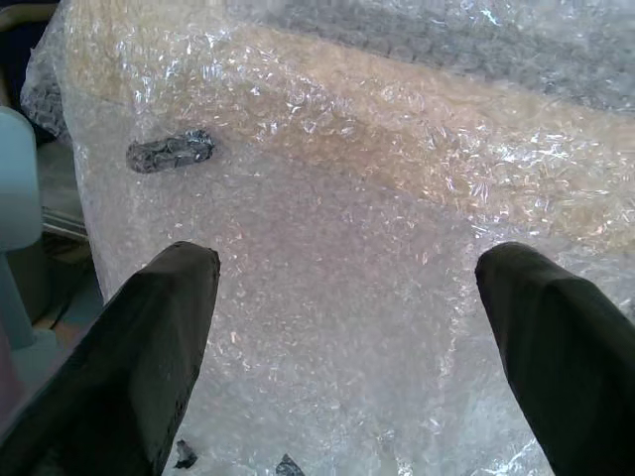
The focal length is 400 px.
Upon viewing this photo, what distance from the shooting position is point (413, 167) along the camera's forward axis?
0.610 feet

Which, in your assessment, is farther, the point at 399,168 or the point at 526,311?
the point at 399,168

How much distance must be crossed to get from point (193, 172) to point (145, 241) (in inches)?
2.87

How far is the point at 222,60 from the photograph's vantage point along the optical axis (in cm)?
20.5

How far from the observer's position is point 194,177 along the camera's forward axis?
0.23 meters

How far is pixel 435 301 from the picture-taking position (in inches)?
8.24

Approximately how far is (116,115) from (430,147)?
0.607ft

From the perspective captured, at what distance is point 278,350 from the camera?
265 millimetres

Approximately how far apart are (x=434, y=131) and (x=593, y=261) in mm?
90

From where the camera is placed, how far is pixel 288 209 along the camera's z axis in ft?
0.73

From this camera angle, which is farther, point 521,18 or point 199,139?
point 199,139

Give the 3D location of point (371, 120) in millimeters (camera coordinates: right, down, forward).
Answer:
(25, -52, 186)

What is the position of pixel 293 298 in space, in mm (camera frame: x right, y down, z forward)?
(-15, 41, 245)

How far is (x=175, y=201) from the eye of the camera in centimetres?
24.7

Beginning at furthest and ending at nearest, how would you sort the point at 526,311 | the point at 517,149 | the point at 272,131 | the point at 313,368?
the point at 313,368 → the point at 272,131 → the point at 517,149 → the point at 526,311

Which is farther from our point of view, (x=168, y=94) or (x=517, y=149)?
(x=168, y=94)

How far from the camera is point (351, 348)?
0.24 m

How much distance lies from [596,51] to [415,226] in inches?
4.08

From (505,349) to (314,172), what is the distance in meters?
0.14

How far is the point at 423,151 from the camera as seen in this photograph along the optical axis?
0.596 ft

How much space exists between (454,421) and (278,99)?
0.21 metres

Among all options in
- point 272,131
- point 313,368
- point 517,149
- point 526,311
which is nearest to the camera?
point 526,311

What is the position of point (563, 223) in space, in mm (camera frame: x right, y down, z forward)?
(105, -4, 172)
